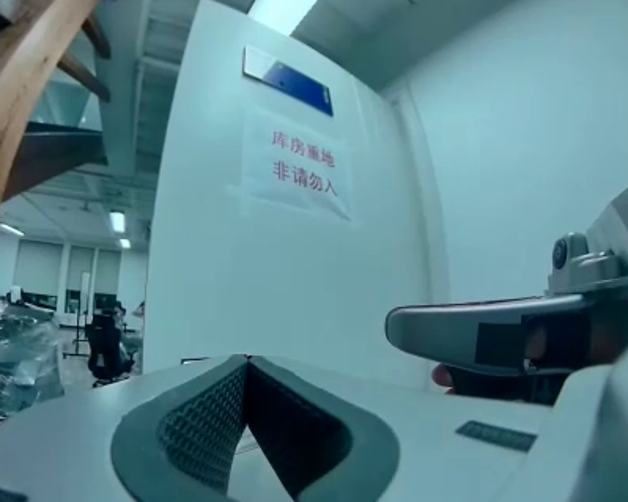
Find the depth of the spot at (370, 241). 634 millimetres
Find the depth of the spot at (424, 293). 821 millimetres
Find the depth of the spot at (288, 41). 564 millimetres
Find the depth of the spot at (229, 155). 387 millimetres
